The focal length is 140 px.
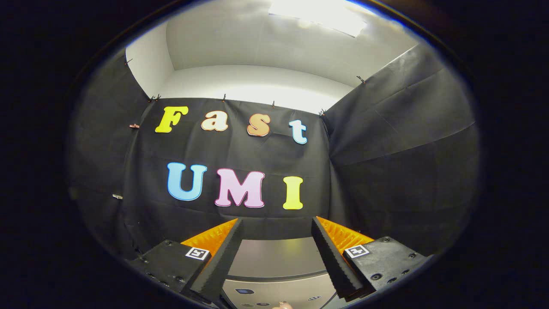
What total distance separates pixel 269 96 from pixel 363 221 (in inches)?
65.06

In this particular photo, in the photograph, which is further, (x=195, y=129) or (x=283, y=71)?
(x=283, y=71)

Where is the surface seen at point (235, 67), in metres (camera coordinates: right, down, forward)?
(-0.638, -1.618, 1.600)

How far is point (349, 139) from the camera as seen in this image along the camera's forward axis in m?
1.027

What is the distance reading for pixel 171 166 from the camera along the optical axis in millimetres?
856

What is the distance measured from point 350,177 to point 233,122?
1125 mm

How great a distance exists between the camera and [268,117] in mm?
1298

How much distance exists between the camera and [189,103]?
43.90 inches

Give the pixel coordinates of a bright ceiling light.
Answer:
[317,12]

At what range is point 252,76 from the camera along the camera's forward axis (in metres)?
1.572

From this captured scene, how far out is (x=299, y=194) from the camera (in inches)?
42.13

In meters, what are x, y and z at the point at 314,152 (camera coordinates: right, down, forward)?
(0.342, -0.089, 1.276)

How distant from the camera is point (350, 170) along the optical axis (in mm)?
1001

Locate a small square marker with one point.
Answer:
(197,253)

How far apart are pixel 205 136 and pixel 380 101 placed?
1361 millimetres

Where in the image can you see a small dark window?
[244, 292]

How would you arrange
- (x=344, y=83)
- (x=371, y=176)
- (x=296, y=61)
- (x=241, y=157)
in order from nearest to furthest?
(x=371, y=176) < (x=241, y=157) < (x=296, y=61) < (x=344, y=83)

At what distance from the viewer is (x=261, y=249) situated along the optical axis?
368mm

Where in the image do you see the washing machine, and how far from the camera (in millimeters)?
(274,262), 291 millimeters

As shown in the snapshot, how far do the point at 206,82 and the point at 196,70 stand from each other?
56.2 cm

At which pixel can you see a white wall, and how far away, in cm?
(257, 81), 153.9 cm

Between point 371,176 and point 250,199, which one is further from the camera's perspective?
point 250,199
